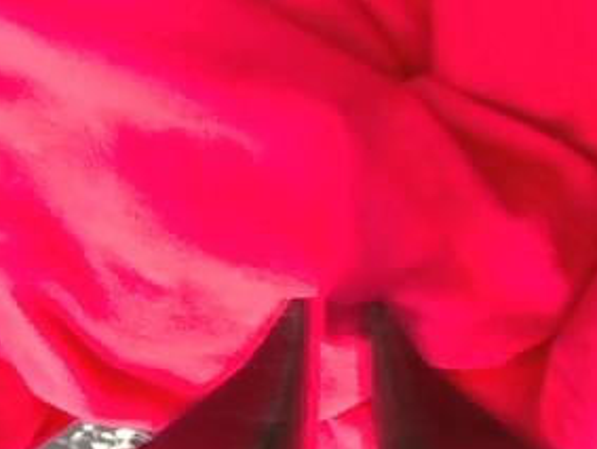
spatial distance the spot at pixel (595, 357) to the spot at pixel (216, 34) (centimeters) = 8.6
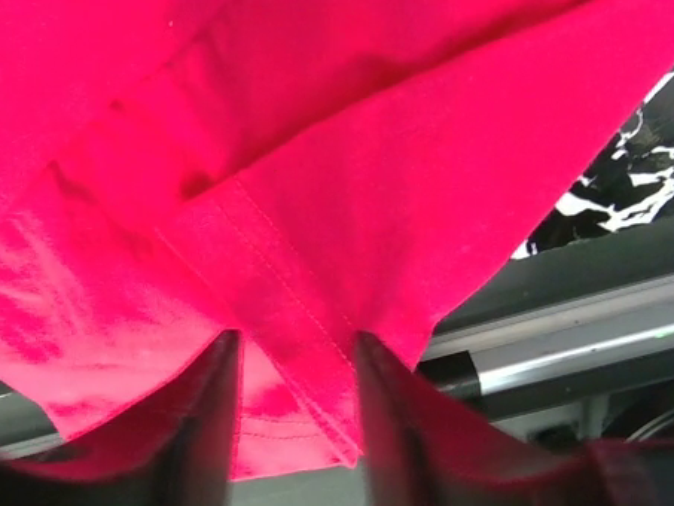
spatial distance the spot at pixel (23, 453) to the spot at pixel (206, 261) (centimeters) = 11.1
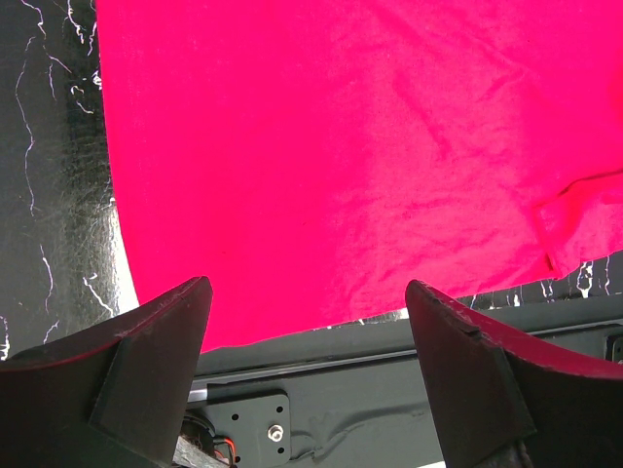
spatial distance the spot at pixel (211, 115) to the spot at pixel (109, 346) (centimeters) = 27.0
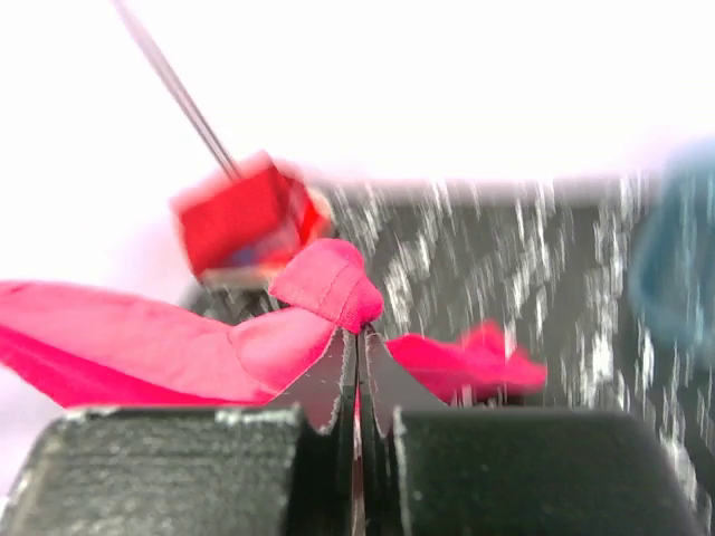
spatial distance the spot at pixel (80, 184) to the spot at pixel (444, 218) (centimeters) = 70.4
